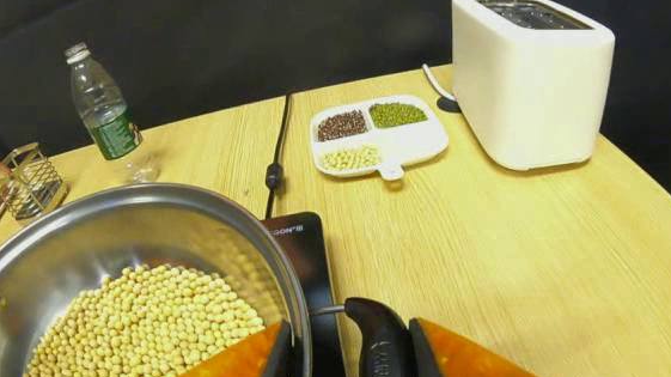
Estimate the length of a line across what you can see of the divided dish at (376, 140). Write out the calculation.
Physical size ≈ 15.9 cm
Opposite edges: (311, 153), (444, 127)
Size in the image = √((444 - 311)² + (153 - 127)²) = 136 px
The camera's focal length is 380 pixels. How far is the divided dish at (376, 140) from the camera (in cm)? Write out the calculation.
Depth = focal length × physical size / size in the image = 380 × 15.9 / 136 = 44.4 cm
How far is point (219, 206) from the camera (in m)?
0.206
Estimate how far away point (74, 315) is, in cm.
21.3
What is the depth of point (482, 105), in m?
0.372
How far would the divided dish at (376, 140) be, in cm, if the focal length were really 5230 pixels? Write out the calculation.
Depth = focal length × physical size / size in the image = 5230 × 15.9 / 136 = 611.4 cm
